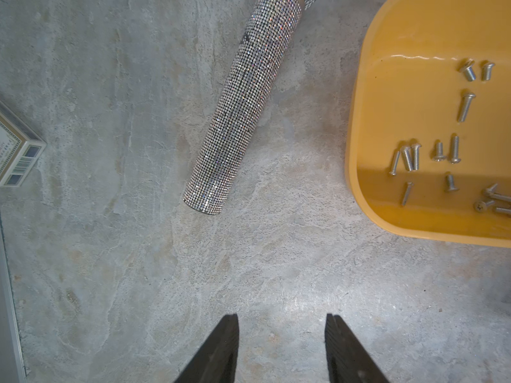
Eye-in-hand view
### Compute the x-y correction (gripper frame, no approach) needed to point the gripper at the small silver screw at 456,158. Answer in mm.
right by 161 millimetres, up by 29 millimetres

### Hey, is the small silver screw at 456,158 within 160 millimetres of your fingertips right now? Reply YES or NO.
NO

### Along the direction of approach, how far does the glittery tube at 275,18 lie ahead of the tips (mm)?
149 millimetres

